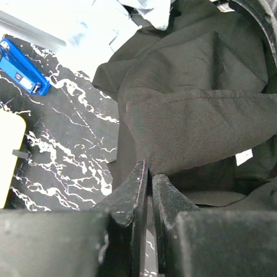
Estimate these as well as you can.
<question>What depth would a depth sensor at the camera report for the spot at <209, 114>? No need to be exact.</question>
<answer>approximately 14 centimeters</answer>
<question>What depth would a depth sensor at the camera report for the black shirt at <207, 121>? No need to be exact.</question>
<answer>approximately 14 centimeters</answer>
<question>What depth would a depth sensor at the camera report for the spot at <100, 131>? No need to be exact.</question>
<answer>approximately 44 centimeters</answer>
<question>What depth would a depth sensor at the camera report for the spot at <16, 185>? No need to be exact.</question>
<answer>approximately 56 centimeters</answer>
